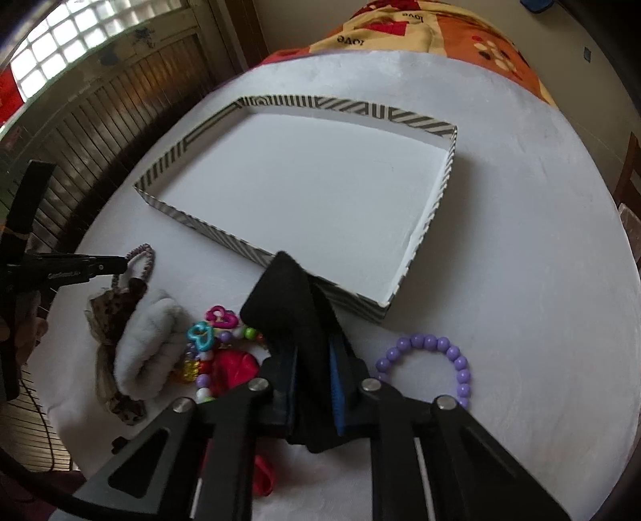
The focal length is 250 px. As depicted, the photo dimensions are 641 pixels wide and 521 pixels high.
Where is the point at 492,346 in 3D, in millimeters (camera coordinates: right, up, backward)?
(127, -51, -130)

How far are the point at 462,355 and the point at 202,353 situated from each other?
16.9 centimetres

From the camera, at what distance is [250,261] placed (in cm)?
19.4

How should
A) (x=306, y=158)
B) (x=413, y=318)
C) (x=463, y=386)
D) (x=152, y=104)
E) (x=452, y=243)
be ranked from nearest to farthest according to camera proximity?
(x=463, y=386) → (x=413, y=318) → (x=452, y=243) → (x=306, y=158) → (x=152, y=104)

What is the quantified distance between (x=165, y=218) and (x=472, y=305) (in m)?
0.314

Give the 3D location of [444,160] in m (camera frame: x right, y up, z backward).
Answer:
(0.144, 0.121, -0.214)

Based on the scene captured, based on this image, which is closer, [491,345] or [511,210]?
[491,345]

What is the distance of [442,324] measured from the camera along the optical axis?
14.6 centimetres

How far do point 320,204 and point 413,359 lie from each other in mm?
146

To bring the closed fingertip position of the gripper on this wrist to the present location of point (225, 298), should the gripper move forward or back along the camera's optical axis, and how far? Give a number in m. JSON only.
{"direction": "forward", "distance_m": 0.053}

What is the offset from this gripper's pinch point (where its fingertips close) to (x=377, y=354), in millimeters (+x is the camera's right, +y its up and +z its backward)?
(42, -15, -16)

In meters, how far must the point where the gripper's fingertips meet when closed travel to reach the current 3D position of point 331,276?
0.060

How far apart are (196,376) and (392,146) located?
28.8 centimetres

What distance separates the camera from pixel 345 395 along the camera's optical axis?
7.4 centimetres

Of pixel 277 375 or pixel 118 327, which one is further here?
pixel 118 327

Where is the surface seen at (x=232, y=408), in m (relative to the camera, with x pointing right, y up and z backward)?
(-0.024, -0.042, -0.066)

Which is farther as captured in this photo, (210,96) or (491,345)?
(210,96)

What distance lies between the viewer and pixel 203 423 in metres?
0.063

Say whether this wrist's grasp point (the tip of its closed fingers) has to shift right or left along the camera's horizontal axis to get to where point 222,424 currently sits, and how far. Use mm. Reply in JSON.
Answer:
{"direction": "left", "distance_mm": 26}

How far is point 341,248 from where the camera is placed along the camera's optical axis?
186 mm

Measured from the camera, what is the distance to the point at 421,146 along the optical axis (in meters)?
0.231

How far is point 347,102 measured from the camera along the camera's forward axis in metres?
0.241

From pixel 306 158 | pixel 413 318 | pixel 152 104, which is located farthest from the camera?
pixel 152 104

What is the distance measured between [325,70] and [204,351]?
43.7cm

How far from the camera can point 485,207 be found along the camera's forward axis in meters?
0.182

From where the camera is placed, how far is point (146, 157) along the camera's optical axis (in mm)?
351

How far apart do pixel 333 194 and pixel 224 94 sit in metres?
0.391
